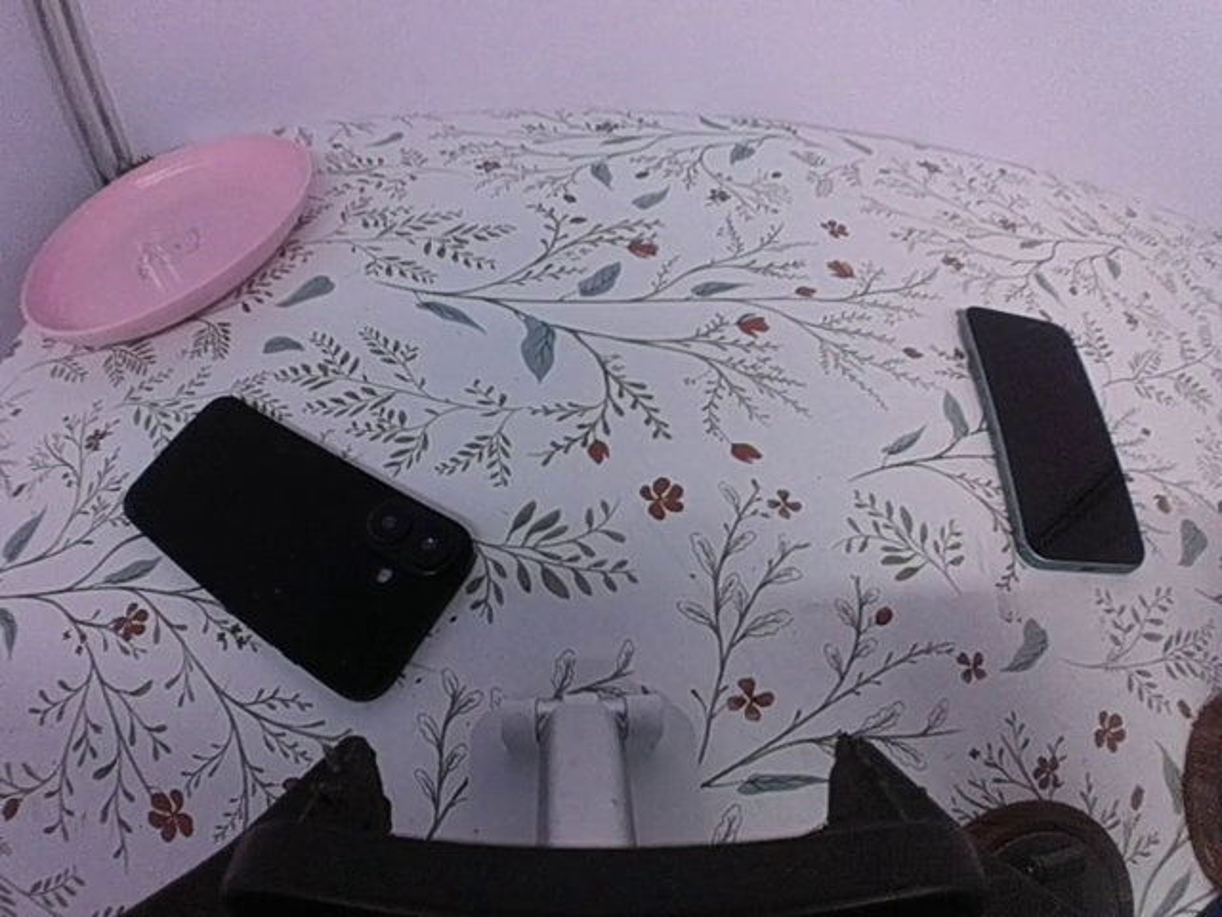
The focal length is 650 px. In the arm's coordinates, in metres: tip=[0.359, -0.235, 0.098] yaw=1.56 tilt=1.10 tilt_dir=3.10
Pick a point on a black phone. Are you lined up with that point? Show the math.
Black phone: at (325, 558)
Going straight down, the gripper lands at: (595, 808)
Error right in the image ≈ -0.093 m
Error up in the image ≈ 0.081 m
Image right, in the arm's axes = (cos(yaw), sin(yaw)) = (cos(1.56), sin(1.56)) = (0.011, 1.000)
Image up, in the arm's axes = (-sin(yaw), cos(yaw)) = (-1.000, 0.011)
Move = error right × image right + error up × image up = -0.093 × (0.011, 1.000) + 0.081 × (-1.000, 0.011) = (-0.082, -0.092) m
Target = tip + move = (0.359, -0.235) + (-0.082, -0.092) = (0.277, -0.327) m
Length of the move = √((-0.082)² + (-0.092)²) = 0.123 m
Lined up (within 0.02 m)? 0.123 ≥ 0.02, so no
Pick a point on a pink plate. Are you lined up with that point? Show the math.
Pink plate: at (184, 228)
Going straight down, the gripper lands at: (595, 808)
Error right in the image ≈ -0.262 m
Error up in the image ≈ 0.298 m
Image right, in the arm's axes = (cos(yaw), sin(yaw)) = (cos(1.56), sin(1.56)) = (0.011, 1.000)
Image up, in the arm's axes = (-sin(yaw), cos(yaw)) = (-1.000, 0.011)
Move = error right × image right + error up × image up = -0.262 × (0.011, 1.000) + 0.298 × (-1.000, 0.011) = (-0.301, -0.259) m
Target = tip + move = (0.359, -0.235) + (-0.301, -0.259) = (0.058, -0.494) m
Length of the move = √((-0.301)² + (-0.259)²) = 0.397 m
Lined up (within 0.02 m)? 0.397 ≥ 0.02, so no
